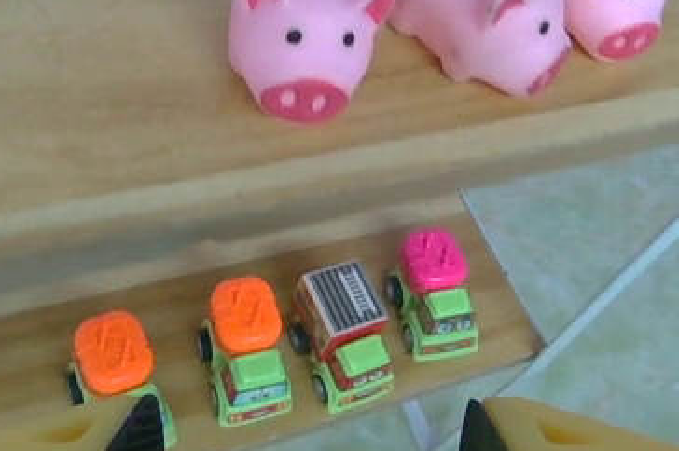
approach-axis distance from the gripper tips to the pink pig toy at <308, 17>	3 inches
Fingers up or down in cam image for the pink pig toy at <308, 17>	Up
